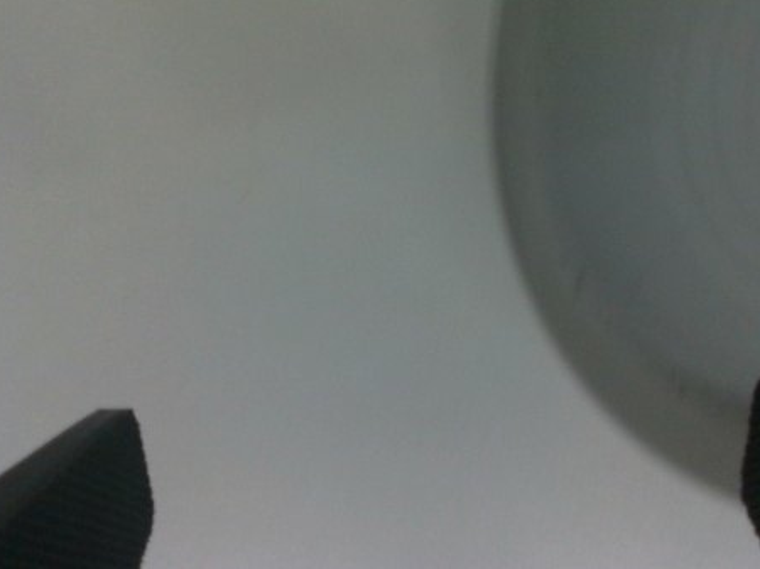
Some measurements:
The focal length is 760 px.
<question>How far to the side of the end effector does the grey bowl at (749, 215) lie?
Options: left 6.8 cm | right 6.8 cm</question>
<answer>right 6.8 cm</answer>
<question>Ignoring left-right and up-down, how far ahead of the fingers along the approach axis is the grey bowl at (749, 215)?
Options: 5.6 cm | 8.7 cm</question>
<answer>5.6 cm</answer>
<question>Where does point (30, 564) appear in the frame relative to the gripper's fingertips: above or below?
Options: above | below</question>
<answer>below</answer>
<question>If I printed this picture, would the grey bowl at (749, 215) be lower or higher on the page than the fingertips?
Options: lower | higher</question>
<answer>higher</answer>
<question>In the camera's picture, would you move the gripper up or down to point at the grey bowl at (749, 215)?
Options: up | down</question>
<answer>up</answer>
